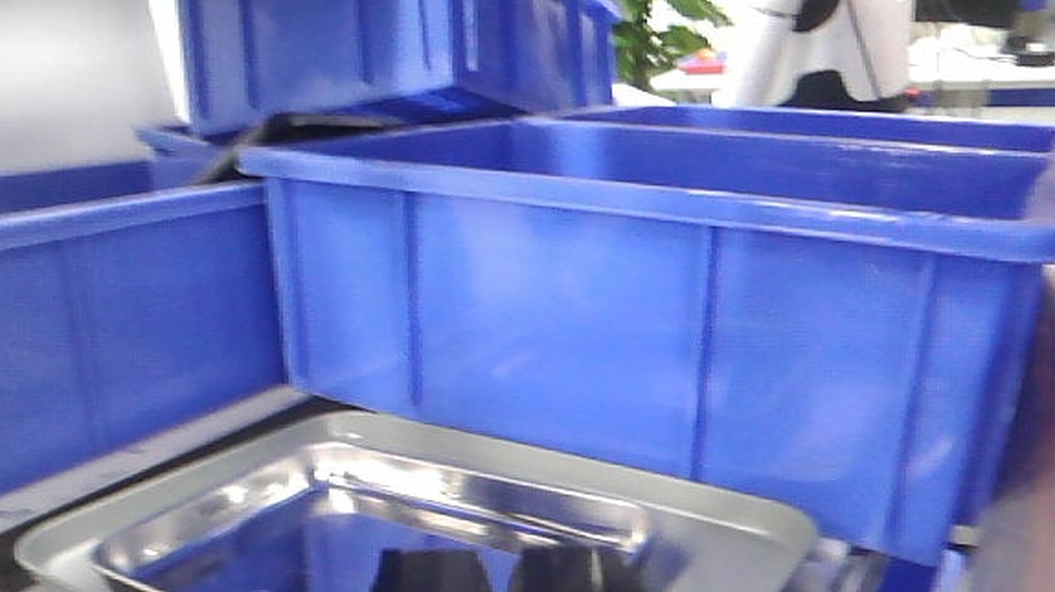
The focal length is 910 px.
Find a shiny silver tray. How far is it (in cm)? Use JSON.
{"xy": [249, 548], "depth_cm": 49.8}
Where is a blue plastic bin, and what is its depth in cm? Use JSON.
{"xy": [412, 35], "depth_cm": 80.5}
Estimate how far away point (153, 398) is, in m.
0.624
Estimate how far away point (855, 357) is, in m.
0.443
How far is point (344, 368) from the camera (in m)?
0.624
